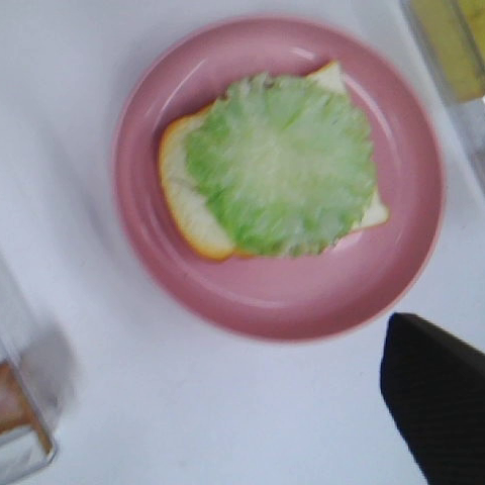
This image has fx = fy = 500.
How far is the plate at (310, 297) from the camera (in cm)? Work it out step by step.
Physical size ~ 20.2 cm
Edge pixels: (114, 177), (443, 177)
Apparent size = 443 - 114 = 329 px
Distance = focal length * physical size / apparent size = 500 * 20.2 / 329 = 30.7 cm
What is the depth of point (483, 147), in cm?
32.5
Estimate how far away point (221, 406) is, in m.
0.334
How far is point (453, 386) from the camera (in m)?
0.094
